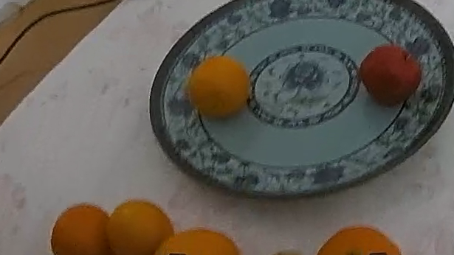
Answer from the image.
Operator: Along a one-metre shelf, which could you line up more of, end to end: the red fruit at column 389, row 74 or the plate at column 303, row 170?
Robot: The red fruit.
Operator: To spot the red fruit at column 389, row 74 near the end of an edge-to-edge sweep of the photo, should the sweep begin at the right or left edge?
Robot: Left.
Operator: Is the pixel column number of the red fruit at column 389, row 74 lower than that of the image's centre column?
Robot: No.
